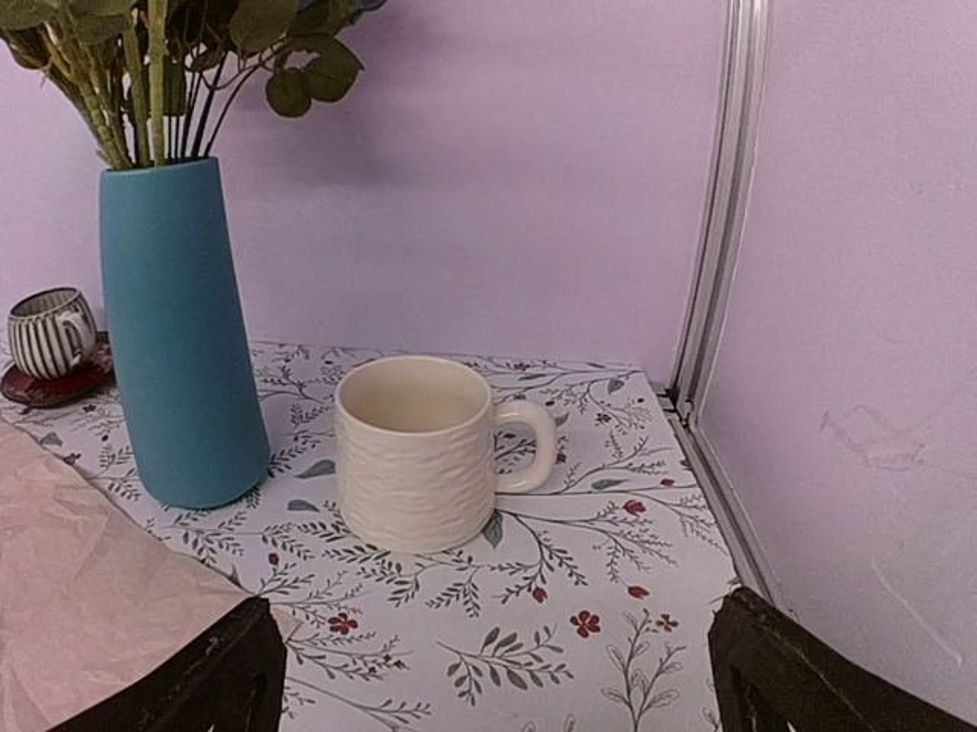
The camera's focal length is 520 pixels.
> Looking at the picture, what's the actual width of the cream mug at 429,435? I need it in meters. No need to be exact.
0.13 meters
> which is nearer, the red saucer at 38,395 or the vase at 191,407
the vase
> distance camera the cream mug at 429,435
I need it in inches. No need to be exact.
10 inches
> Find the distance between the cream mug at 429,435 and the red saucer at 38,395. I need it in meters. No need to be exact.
0.43 meters
